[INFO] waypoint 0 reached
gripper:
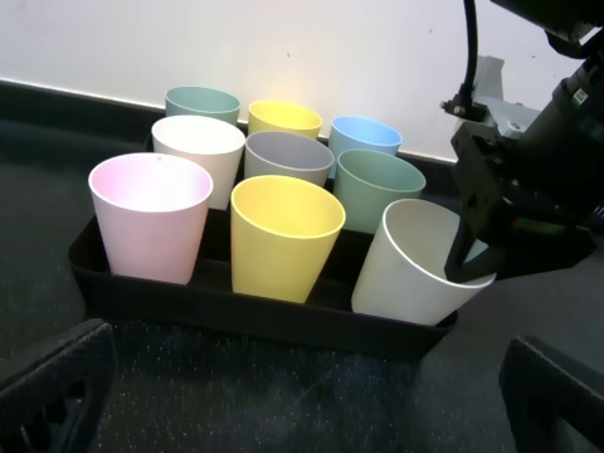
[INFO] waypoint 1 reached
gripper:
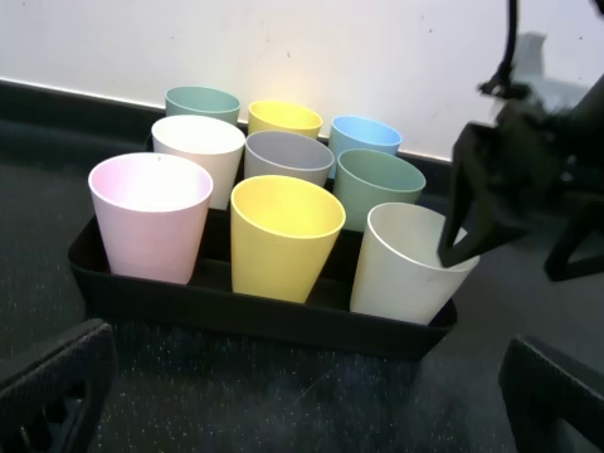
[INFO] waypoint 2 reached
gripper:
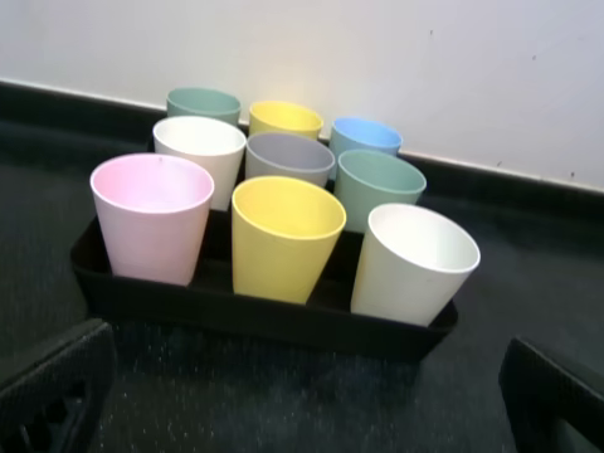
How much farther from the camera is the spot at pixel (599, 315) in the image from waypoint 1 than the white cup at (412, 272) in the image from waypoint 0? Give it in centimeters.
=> 15.9 cm.
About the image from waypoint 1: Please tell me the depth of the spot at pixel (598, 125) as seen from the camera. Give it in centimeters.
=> Approximately 18.0 cm.
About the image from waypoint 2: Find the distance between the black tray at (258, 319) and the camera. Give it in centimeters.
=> Approximately 27.5 cm.
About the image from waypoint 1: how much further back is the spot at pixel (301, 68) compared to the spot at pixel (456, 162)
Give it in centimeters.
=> Approximately 23.9 cm.
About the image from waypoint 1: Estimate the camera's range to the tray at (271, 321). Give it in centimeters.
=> Approximately 27.5 cm.
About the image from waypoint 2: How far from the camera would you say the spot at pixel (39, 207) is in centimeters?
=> Approximately 35.1 cm.
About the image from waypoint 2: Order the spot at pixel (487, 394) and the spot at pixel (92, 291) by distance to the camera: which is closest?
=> The spot at pixel (92, 291).
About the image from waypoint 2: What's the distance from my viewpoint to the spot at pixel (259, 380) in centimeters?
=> Approximately 25.8 cm.
